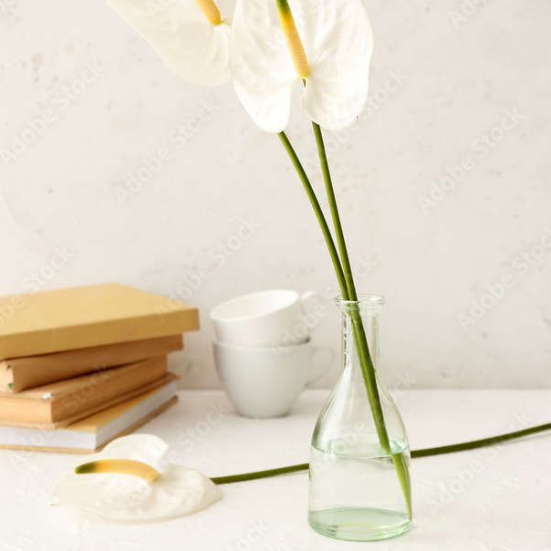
[request] Compute the real length of the green flower stem located at (x=361, y=330).
[reply] 32.1 cm
[request] How long is the fallen anthurium flower located at (x=136, y=483), as best you can tell?
[reply] 13.7 cm
[request] Which one's further back, the white ceramic cup located at (x=267, y=376) or the green flower stem located at (x=361, y=330)?
[reply] The white ceramic cup
[request] What is the longest measurement of the white ceramic cup located at (x=267, y=376)?
[reply] 11.5 cm
